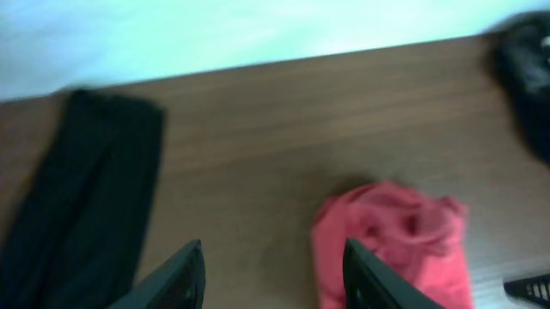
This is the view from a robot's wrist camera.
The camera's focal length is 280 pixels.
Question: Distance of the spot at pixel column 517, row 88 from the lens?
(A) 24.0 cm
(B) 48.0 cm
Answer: B

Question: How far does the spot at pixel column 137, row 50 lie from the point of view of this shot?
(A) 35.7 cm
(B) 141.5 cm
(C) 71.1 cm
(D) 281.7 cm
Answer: A

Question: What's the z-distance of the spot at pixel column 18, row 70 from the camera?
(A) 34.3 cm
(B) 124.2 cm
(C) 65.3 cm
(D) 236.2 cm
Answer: A

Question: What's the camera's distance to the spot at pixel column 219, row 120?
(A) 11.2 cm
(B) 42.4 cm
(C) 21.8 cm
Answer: B

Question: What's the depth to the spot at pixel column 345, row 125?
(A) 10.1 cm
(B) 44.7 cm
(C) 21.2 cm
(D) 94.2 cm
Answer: B

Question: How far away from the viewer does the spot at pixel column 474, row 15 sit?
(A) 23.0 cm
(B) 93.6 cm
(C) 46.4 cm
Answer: C

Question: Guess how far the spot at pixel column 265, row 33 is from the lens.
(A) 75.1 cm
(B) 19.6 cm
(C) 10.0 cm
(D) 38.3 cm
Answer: D

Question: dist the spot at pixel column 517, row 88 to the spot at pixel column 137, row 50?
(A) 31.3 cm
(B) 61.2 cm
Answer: B

